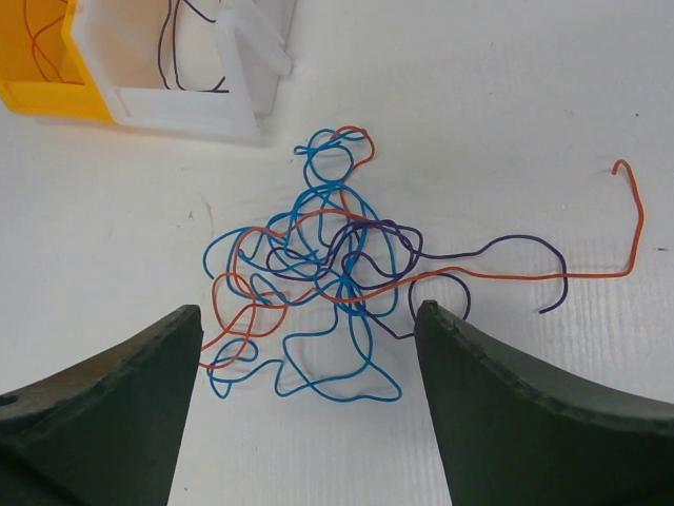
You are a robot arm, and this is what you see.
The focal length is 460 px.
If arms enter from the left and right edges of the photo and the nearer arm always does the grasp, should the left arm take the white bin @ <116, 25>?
yes
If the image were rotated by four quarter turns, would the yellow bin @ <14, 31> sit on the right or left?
left
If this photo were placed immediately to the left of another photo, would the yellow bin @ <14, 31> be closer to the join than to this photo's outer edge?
no
